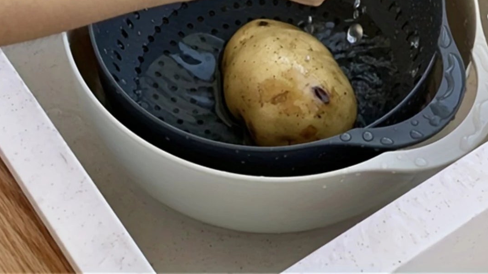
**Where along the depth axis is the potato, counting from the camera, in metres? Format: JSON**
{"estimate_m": 0.872}

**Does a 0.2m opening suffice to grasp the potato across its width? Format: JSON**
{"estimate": true}

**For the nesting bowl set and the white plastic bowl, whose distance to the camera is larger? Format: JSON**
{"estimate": "nesting bowl set"}

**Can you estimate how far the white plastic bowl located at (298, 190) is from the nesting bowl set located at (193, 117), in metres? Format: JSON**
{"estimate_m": 0.141}

